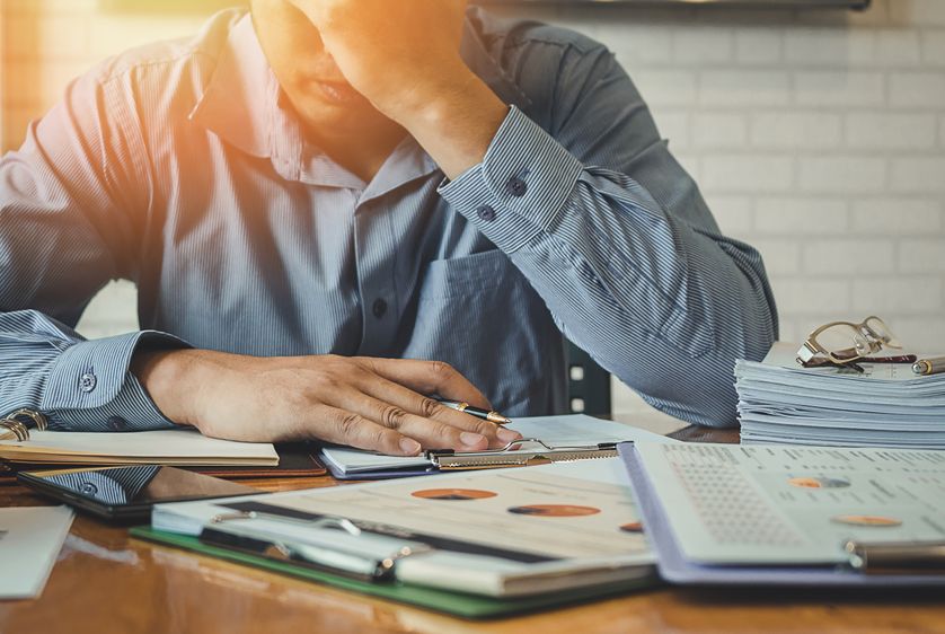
Pick the farther one: the clipboard clip located at (519, 454) or the green clipboard.

The clipboard clip

Pick the nearer of the white document located at (480, 519) and the shirt cuff located at (97, 370).

The white document

